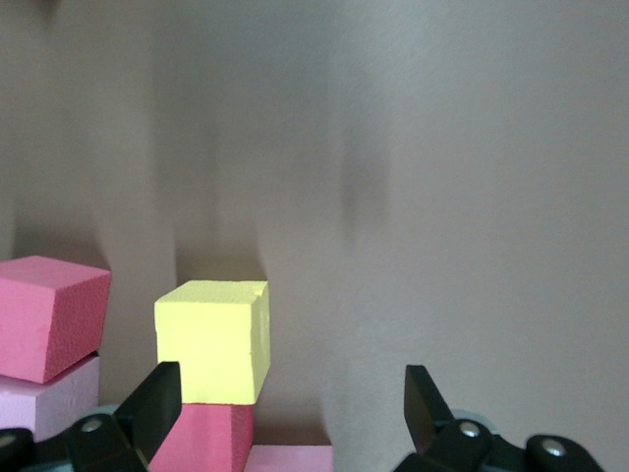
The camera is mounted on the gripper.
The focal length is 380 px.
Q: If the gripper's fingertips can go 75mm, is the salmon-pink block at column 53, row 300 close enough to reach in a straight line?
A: No
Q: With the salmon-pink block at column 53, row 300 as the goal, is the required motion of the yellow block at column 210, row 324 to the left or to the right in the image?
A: left
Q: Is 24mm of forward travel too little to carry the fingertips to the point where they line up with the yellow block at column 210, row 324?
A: Yes
